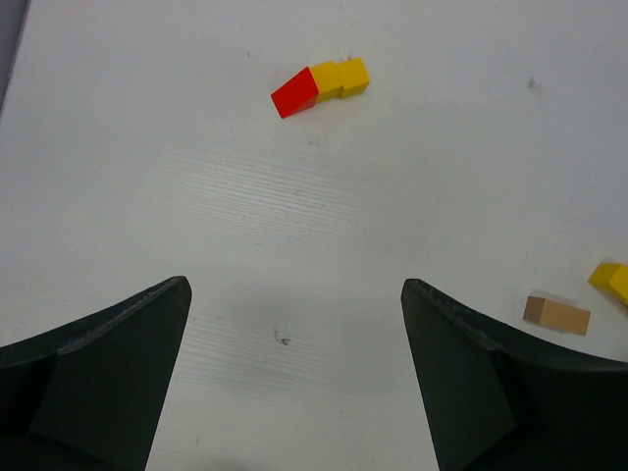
**Question:** Suppose someone at the camera is told the tan block @ (548, 313) is leftward of the yellow block @ (326, 76). Were they told the truth?
**Answer:** no

**Question:** Is the tan block @ (548, 313) most distant from the right or left edge of the photo?
**Answer:** left

**Question:** Suppose I mirror this picture across its vertical axis. Would the yellow cube @ (609, 277) then appear on the left or right?
**Answer:** left

**Question:** To nest the yellow block @ (326, 76) onto the yellow cube @ (609, 277), which horizontal direction must the yellow block @ (326, 76) move as the camera sees it: right or left?
**Answer:** right

